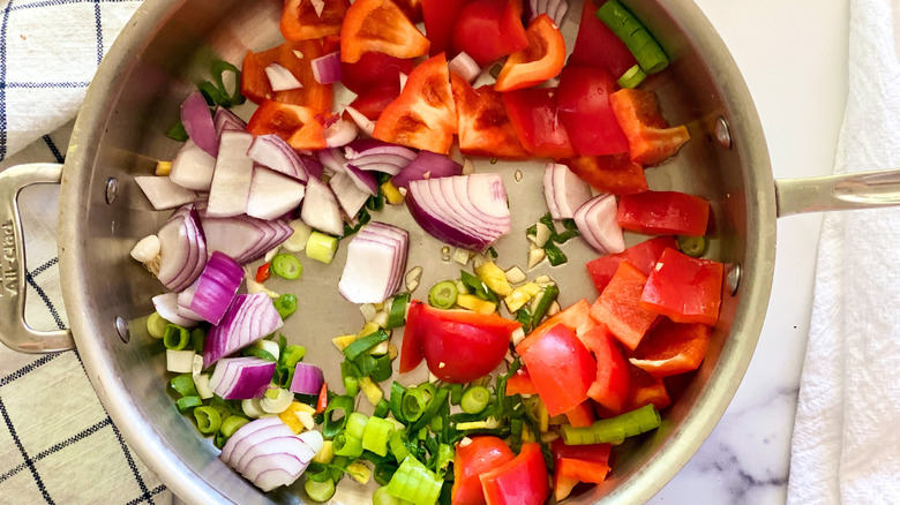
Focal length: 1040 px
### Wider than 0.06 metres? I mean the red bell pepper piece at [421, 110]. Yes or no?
No.

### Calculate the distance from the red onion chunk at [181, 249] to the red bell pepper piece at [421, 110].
Around 0.117 metres.

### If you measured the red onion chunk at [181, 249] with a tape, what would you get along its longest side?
Around 0.036 metres.

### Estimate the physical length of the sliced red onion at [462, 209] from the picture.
Around 0.044 metres.

